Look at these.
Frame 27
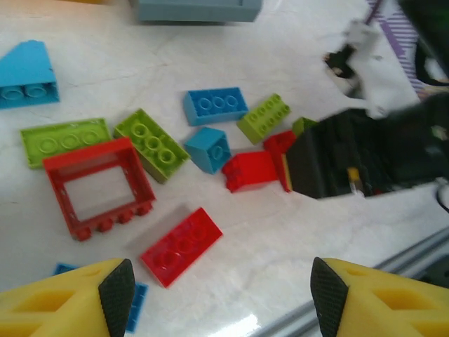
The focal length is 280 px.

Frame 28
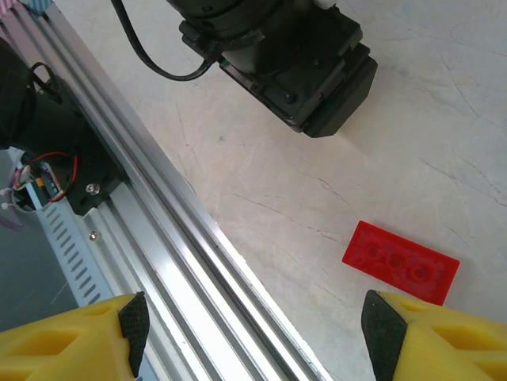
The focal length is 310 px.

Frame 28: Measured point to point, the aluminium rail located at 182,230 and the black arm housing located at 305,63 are 18.7 cm apart.
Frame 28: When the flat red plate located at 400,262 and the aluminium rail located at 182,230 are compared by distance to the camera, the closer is the flat red plate.
